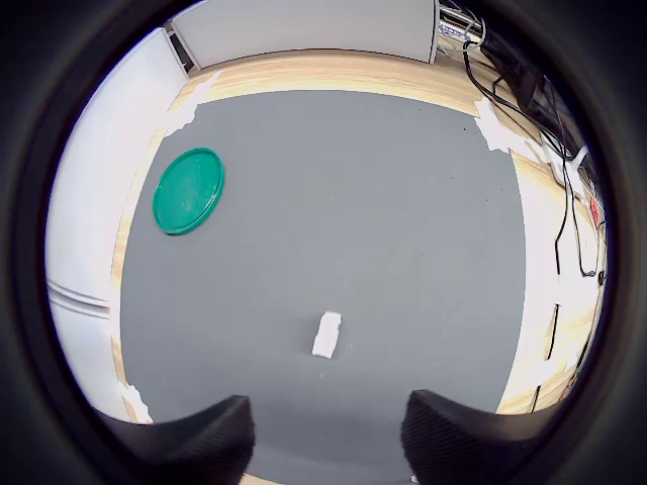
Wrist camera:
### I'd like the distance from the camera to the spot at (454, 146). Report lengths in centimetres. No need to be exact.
21 centimetres.

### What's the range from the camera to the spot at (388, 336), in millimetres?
The depth is 185 millimetres.

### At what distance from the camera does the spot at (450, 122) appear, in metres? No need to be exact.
Approximately 0.22 metres.

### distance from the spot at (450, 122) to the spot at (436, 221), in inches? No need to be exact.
The distance is about 4 inches.

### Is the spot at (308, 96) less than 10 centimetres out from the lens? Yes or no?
no

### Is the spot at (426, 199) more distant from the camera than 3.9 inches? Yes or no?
yes

